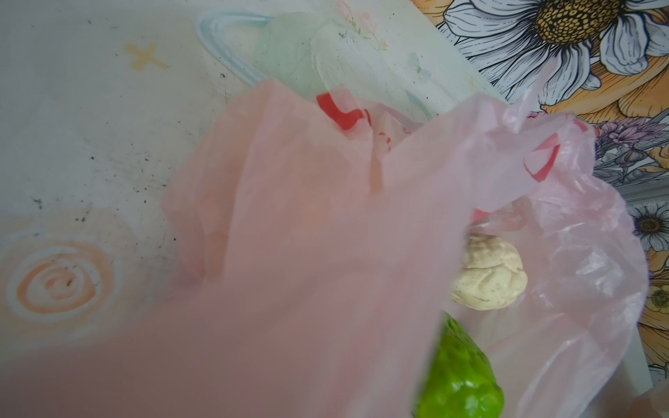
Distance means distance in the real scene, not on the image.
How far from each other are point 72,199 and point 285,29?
20.6cm

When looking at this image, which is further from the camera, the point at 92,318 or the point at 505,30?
the point at 505,30

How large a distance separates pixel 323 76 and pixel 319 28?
58mm

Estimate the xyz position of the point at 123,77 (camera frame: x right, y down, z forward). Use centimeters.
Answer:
(-12.6, -7.2, 14.6)

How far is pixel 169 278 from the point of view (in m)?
0.131

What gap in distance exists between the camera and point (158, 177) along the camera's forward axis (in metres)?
0.141

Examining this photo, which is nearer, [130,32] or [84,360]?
[84,360]

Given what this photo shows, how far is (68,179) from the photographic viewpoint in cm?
12.1

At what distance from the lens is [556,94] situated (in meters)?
0.457

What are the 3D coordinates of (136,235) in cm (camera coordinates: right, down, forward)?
(-10.4, 1.8, 12.9)

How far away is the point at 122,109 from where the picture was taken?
0.141 m

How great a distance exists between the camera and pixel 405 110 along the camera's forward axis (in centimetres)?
28.8

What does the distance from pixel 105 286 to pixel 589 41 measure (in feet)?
2.143

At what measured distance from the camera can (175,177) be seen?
144mm

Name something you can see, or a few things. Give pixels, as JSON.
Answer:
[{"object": "plastic bag", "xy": [307, 235]}]

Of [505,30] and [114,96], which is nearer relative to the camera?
[114,96]

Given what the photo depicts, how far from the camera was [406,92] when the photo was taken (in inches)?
11.78

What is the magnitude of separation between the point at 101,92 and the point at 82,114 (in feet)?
0.055
